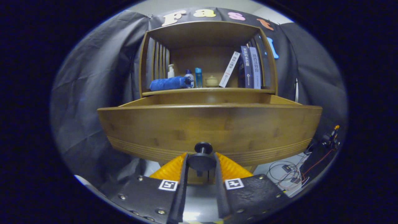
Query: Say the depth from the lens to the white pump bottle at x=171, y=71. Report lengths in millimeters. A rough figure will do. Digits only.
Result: 557
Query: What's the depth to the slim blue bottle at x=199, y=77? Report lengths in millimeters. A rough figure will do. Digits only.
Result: 581
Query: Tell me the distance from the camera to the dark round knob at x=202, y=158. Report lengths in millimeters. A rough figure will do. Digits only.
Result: 114
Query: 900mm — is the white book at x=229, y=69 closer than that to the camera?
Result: yes
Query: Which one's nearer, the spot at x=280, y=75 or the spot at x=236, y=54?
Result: spot at x=236, y=54
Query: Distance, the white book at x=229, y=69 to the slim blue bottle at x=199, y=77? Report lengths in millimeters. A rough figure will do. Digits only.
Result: 202
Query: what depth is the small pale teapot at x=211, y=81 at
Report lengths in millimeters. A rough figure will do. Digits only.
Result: 557
